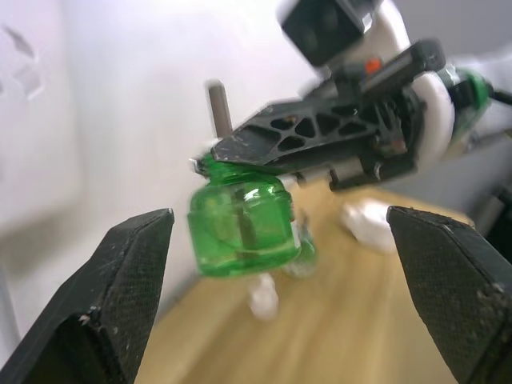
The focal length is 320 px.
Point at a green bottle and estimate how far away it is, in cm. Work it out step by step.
Location: (242, 228)
Edge pixels: (230, 164), (251, 272)
Span in the image = sqrt((251 - 230)^2 + (272 - 164)^2) = 110 px
True span: about 4.0 cm
Distance from the camera = focal length * true span / span in the image = 320 * 4.0 / 110 = 11.6 cm
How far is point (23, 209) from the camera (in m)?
0.16
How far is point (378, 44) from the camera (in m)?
0.15
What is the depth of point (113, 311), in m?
0.06
